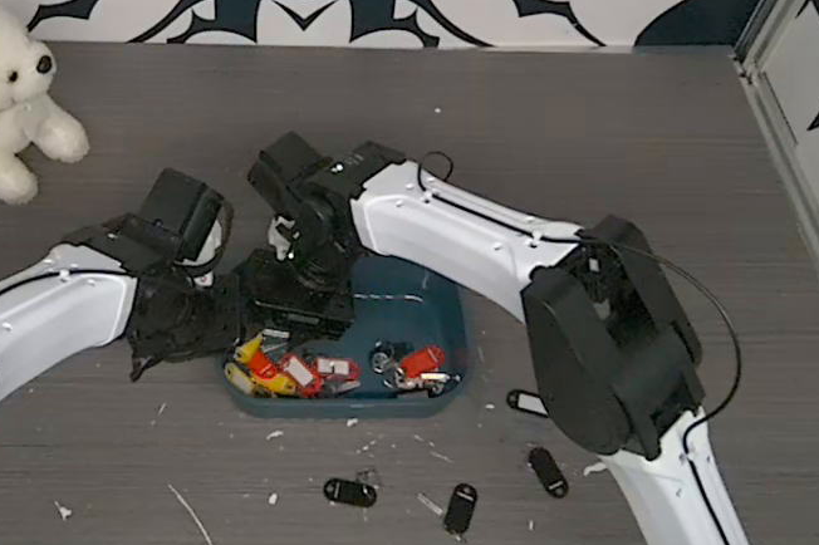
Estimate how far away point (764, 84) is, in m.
1.267
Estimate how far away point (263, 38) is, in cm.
125.2
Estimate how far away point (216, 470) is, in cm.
89.4
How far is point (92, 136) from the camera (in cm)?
111.9
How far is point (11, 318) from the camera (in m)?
0.555
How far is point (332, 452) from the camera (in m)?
0.903
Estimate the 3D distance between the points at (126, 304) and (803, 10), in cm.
96.6
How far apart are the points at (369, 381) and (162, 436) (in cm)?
20.9
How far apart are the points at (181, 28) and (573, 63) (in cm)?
51.7
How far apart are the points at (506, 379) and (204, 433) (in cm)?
30.5
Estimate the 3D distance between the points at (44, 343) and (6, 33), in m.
0.483
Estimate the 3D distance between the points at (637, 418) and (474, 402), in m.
0.348
